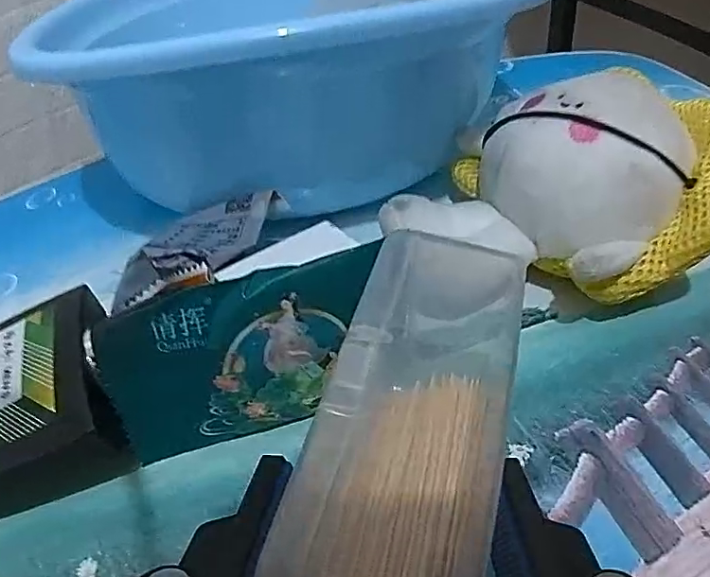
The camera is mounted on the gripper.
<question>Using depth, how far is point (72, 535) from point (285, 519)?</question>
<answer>92 millimeters</answer>
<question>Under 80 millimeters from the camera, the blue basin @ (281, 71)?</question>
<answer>No</answer>
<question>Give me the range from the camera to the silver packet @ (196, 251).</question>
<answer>182 millimeters</answer>
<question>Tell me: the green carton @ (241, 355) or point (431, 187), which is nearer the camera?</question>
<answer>The green carton @ (241, 355)</answer>
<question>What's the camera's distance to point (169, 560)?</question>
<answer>136 millimeters</answer>
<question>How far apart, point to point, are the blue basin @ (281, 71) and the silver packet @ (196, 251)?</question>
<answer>62 millimeters</answer>
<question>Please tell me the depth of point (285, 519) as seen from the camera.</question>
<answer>91 millimeters</answer>
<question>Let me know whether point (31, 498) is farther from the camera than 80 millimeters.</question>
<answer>Yes</answer>
